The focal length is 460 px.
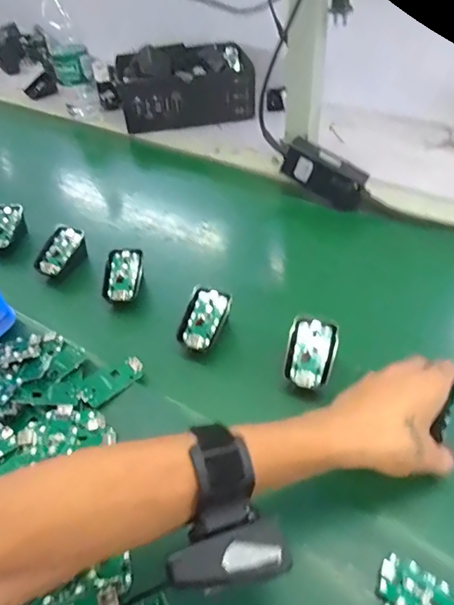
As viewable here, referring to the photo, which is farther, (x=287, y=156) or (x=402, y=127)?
(x=402, y=127)

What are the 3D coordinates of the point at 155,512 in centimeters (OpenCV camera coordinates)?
(-4.1, 12.0, 26.3)

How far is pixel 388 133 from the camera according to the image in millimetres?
784

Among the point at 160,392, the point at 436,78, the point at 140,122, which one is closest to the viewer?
the point at 160,392

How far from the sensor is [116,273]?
21.27 inches

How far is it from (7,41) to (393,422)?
1493mm

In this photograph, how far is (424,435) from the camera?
0.332 metres

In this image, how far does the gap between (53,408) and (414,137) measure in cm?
69.7

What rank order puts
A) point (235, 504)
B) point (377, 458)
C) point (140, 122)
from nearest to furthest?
1. point (235, 504)
2. point (377, 458)
3. point (140, 122)

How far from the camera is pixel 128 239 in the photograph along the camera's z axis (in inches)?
24.50

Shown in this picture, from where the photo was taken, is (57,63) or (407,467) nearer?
(407,467)

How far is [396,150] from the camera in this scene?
0.770 meters

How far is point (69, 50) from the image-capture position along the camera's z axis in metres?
0.845

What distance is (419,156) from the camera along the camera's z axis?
0.757 m

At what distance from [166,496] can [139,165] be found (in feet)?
2.465

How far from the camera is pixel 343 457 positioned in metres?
0.298

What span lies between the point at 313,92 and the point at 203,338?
38.0 centimetres

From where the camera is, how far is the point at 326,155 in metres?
0.621

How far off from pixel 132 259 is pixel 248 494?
0.341 m

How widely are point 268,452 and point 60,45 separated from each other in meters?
0.869

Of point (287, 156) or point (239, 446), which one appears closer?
point (239, 446)

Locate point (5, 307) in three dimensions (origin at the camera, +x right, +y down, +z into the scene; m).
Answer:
(-0.238, 0.006, 0.494)

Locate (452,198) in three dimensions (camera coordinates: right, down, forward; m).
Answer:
(0.353, -0.164, 0.722)
